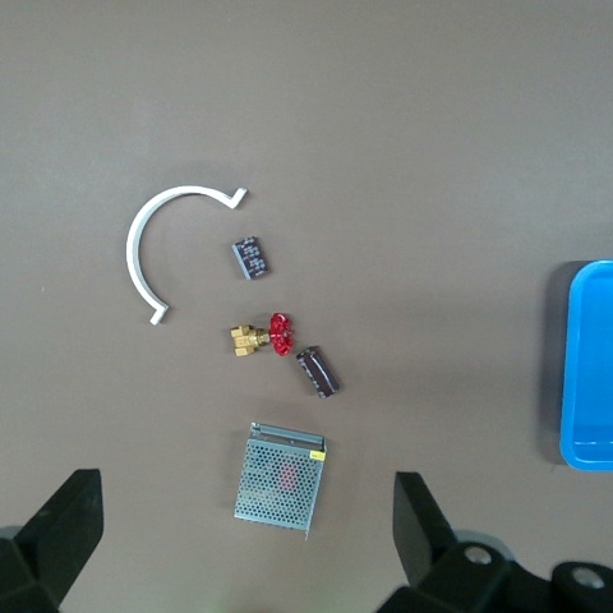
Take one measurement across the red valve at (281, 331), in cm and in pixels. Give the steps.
Physical span ≈ 5.1 cm
Edge pixels: (281, 313), (281, 355)
Apparent span = 355 - 313 = 42 px
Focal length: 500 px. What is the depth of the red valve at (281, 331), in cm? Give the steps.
Distance from the camera = focal length · physical span / apparent span = 500 · 5.1 / 42 = 60.7 cm
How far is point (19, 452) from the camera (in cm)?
66.8
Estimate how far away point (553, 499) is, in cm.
65.6
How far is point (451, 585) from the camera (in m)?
0.095
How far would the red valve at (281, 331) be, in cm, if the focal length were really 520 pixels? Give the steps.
Distance from the camera = focal length · physical span / apparent span = 520 · 5.1 / 42 = 63.1 cm
